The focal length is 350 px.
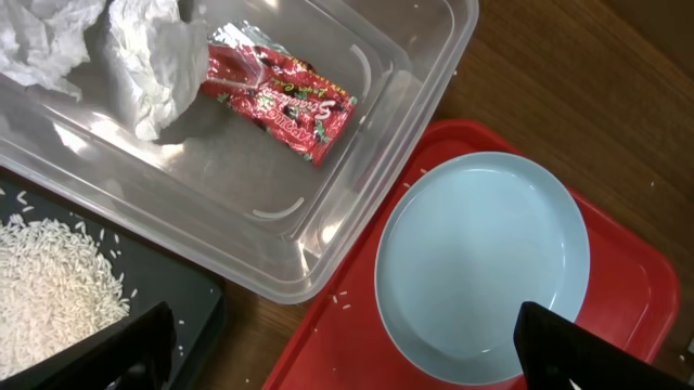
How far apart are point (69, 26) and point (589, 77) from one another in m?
0.397

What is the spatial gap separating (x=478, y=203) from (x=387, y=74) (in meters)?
0.128

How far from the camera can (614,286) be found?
32.1 centimetres

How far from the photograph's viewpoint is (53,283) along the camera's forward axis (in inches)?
9.36

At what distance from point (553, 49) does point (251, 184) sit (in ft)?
0.910

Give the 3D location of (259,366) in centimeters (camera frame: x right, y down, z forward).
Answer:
(-6.8, 13.2, 27.0)

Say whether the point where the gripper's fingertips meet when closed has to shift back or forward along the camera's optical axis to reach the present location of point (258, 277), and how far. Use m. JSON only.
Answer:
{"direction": "forward", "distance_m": 0.070}

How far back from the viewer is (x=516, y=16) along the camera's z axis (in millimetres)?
292

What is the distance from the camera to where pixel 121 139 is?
0.241 metres

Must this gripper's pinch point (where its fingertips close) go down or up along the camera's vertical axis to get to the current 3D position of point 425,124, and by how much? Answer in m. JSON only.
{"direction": "up", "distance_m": 0.069}

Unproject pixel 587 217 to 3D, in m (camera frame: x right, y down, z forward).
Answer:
(0.208, 0.018, 0.304)

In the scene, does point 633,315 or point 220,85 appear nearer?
point 220,85

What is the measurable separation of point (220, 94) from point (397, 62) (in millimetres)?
130

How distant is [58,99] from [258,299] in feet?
0.636

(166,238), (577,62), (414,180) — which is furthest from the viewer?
(577,62)

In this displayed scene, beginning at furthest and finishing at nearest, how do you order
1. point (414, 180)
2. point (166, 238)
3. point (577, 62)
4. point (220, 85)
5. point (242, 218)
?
point (577, 62), point (414, 180), point (242, 218), point (220, 85), point (166, 238)

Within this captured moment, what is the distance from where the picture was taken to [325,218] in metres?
0.266

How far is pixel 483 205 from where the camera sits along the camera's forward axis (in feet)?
0.955

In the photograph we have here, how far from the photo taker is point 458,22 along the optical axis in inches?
6.76

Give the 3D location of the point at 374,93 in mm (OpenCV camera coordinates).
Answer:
(20, -77, 266)

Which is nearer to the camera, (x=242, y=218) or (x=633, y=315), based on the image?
(x=242, y=218)

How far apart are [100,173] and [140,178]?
25 millimetres

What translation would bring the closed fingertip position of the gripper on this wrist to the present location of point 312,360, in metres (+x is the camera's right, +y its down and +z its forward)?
(-0.027, 0.094, 0.178)

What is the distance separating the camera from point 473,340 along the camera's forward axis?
0.297 m

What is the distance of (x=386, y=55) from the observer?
10.39 inches

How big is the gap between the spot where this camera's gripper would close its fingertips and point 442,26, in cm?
15.8
